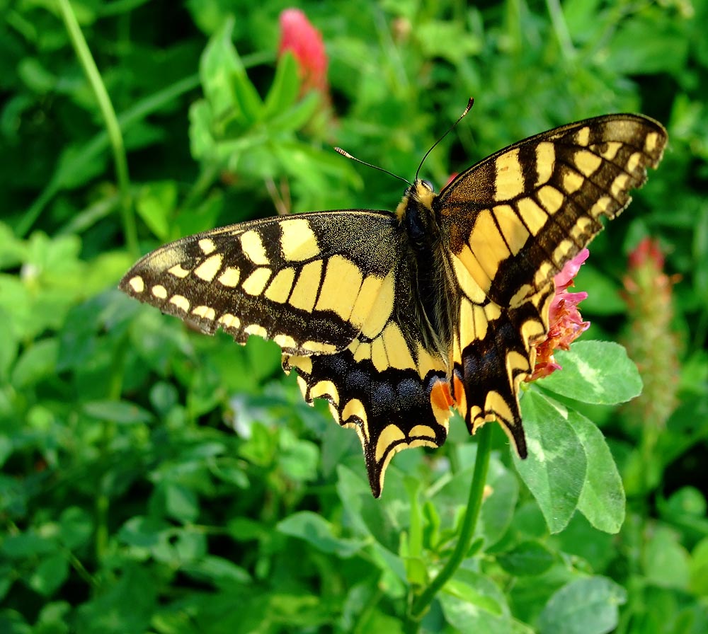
Depth estimate for the green leaf at pixel (551, 459), please. Give it in centimeters. Answer in a sentence. -> From the viewpoint of this photo, the green leaf at pixel (551, 459) is 16.7 cm away.
How wide is the green leaf at pixel (551, 459), for grasping purposes? Give it in centimeters. Answer in a sentence. -> The span of the green leaf at pixel (551, 459) from edge to edge is 0.9 cm.
